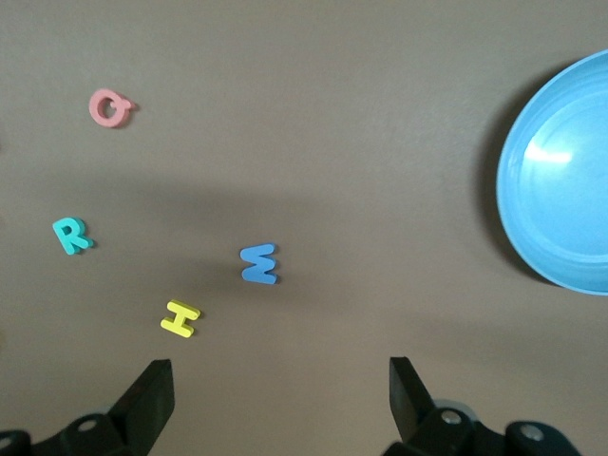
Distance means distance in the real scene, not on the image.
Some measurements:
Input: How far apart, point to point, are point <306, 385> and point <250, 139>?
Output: 24.6 cm
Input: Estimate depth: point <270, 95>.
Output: 32.2 cm
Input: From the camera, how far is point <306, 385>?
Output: 36.8 cm
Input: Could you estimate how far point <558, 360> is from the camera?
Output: 34.4 cm
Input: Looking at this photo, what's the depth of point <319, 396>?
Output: 36.9 cm
